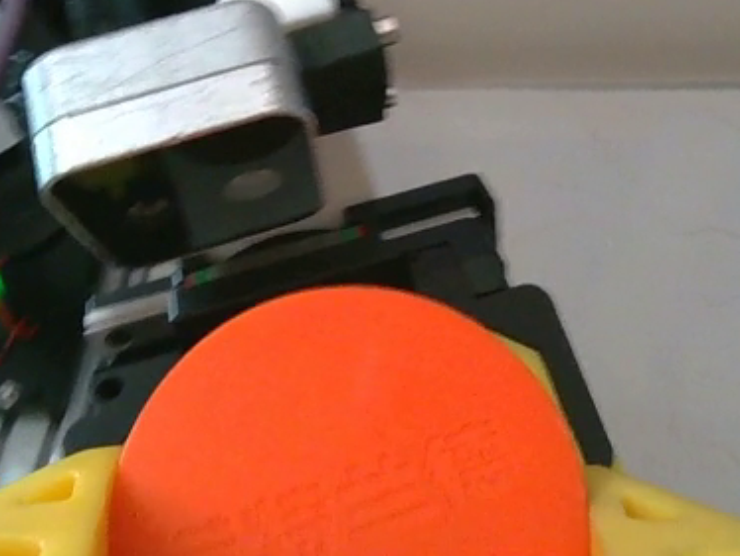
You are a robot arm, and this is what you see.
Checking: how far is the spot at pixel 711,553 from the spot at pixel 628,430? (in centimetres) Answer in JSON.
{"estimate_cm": 43}
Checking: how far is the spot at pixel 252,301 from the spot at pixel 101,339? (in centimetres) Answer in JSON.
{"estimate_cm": 4}
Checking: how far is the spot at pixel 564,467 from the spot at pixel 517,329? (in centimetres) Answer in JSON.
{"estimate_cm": 8}
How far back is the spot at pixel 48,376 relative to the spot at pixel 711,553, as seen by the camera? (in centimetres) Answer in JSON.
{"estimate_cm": 42}
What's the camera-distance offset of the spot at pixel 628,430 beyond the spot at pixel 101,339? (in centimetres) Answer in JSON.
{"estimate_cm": 31}
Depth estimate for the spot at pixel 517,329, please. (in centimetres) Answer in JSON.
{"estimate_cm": 15}
